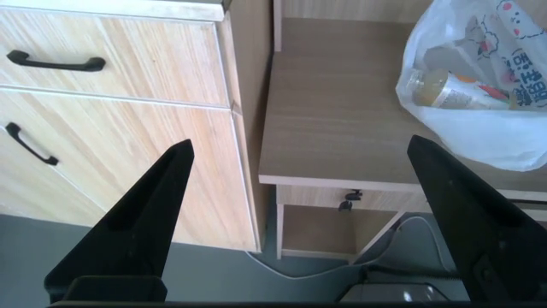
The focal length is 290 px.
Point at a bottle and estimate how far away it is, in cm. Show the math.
Pixel: (443, 90)
Edge pixels: (407, 85), (515, 96)
Size in pixels = √((515 − 407)² + (96 − 85)²) = 109 px
True size ≈ 17.9 cm
Depth = focal length × true size ÷ size in pixels = 290 × 17.9 ÷ 109 = 47.6 cm
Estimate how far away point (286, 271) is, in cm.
103.4
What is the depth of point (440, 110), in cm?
44.2
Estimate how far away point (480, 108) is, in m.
0.462
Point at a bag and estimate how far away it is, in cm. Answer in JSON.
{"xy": [477, 38], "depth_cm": 54.2}
